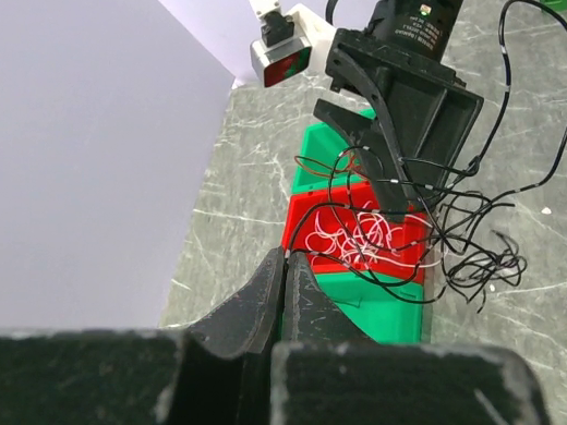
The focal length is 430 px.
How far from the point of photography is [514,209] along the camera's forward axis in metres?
0.483

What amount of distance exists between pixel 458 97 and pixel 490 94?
0.375 metres

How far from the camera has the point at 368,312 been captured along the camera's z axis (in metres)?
0.532

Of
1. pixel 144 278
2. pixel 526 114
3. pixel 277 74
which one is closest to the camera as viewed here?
pixel 277 74

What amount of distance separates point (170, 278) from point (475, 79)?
0.626 m

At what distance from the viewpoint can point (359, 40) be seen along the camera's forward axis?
0.262 m

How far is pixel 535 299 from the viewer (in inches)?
16.82

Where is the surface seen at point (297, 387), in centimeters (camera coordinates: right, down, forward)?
(0.1, 1.3, 3.2)

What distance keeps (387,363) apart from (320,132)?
63.0 cm

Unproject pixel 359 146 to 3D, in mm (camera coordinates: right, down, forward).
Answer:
(61, -53, 341)

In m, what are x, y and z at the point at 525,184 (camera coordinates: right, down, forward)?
(0.287, -0.033, 0.489)

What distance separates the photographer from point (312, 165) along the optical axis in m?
0.641

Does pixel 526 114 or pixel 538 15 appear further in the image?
pixel 538 15

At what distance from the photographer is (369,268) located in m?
0.475

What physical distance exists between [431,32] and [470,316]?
311 mm

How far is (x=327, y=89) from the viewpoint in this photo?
0.799 metres

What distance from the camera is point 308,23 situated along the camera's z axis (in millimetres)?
301

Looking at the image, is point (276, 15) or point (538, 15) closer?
point (276, 15)

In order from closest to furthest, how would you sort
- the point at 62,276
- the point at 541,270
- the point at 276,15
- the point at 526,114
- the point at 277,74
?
the point at 276,15 → the point at 277,74 → the point at 541,270 → the point at 526,114 → the point at 62,276

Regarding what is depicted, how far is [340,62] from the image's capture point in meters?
0.269

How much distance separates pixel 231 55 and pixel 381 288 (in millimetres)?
704

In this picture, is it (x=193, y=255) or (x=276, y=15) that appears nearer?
(x=276, y=15)
